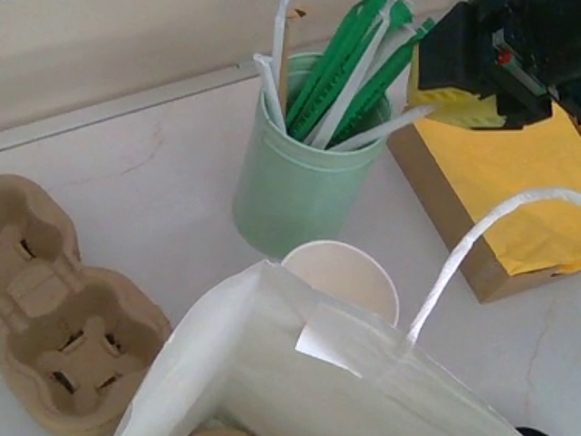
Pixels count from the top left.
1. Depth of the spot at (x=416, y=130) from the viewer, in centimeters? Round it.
It's about 62 cm away.
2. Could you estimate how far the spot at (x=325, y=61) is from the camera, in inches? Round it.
Maybe 19 in.
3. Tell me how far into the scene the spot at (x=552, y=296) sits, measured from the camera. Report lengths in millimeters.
The camera is 609 mm from the spot at (x=552, y=296).
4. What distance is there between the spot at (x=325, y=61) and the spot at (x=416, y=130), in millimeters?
Approximately 166 mm.
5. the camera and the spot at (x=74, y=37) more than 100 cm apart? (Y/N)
N
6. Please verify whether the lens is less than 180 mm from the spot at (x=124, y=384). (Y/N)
N
